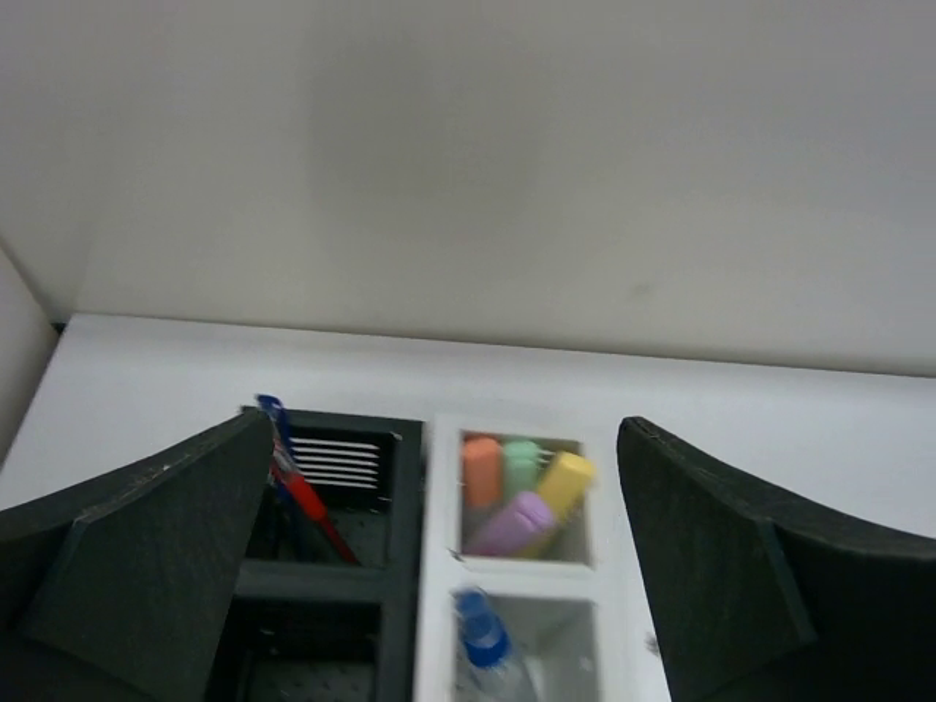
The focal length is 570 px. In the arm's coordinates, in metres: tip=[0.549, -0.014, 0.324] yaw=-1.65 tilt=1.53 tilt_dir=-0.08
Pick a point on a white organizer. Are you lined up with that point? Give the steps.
White organizer: pixel (436, 556)
Spot straight below the gripper: (395, 597)
Error right in the image ≈ 0.019 m
Error up in the image ≈ 0.021 m
Image right, in the arm's axes = (cos(yaw), sin(yaw)) = (cos(-1.65), sin(-1.65)) = (-0.079, -0.997)
Image up, in the arm's axes = (-sin(yaw), cos(yaw)) = (0.997, -0.079)
Move = error right · image right + error up · image up = 0.019 · (-0.079, -0.997) + 0.021 · (0.997, -0.079) = (0.019, -0.021) m
New position = tip + move = (0.549, -0.014) + (0.019, -0.021) = (0.568, -0.035) m
Length of the move = √(0.019² + (-0.021)²) = 0.028 m
Lined up (within 0.02 m)? 0.028 ≥ 0.02, so no
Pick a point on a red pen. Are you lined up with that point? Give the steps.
Red pen: pixel (307, 505)
Spot straight below the gripper: (395, 597)
Error right in the image ≈ -0.052 m
Error up in the image ≈ 0.054 m
Image right, in the arm's axes = (cos(yaw), sin(yaw)) = (cos(-1.65), sin(-1.65)) = (-0.079, -0.997)
Image up, in the arm's axes = (-sin(yaw), cos(yaw)) = (0.997, -0.079)
Move = error right · image right + error up · image up = -0.052 · (-0.079, -0.997) + 0.054 · (0.997, -0.079) = (0.058, 0.048) m
New position = tip + move = (0.549, -0.014) + (0.058, 0.048) = (0.607, 0.034) m
Length of the move = √(0.058² + 0.048²) = 0.075 m
Lined up (within 0.02 m)? 0.075 ≥ 0.02, so no
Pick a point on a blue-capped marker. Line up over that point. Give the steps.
Blue-capped marker: pixel (480, 636)
Spot straight below the gripper: (395, 597)
Error right in the image ≈ 0.043 m
Error up in the image ≈ -0.016 m
Image right, in the arm's axes = (cos(yaw), sin(yaw)) = (cos(-1.65), sin(-1.65)) = (-0.079, -0.997)
Image up, in the arm's axes = (-sin(yaw), cos(yaw)) = (0.997, -0.079)
Move = error right · image right + error up · image up = 0.043 · (-0.079, -0.997) + (-0.016) · (0.997, -0.079) = (-0.019, -0.042) m
New position = tip + move = (0.549, -0.014) + (-0.019, -0.042) = (0.530, -0.056) m
Length of the move = √((-0.019)² + (-0.042)²) = 0.046 m
Already lined up (within 0.02 m)? 0.046 ≥ 0.02, so no
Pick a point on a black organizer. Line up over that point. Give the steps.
Black organizer: pixel (329, 429)
Spot straight below the gripper: (395, 597)
Error right in the image ≈ -0.044 m
Error up in the image ≈ 0.090 m
Image right, in the arm's axes = (cos(yaw), sin(yaw)) = (cos(-1.65), sin(-1.65)) = (-0.079, -0.997)
Image up, in the arm's axes = (-sin(yaw), cos(yaw)) = (0.997, -0.079)
Move = error right · image right + error up · image up = -0.044 · (-0.079, -0.997) + 0.090 · (0.997, -0.079) = (0.093, 0.037) m
New position = tip + move = (0.549, -0.014) + (0.093, 0.037) = (0.642, 0.023) m
Length of the move = √(0.093² + 0.037²) = 0.100 m
Already lined up (within 0.02 m)? 0.100 ≥ 0.02, so no
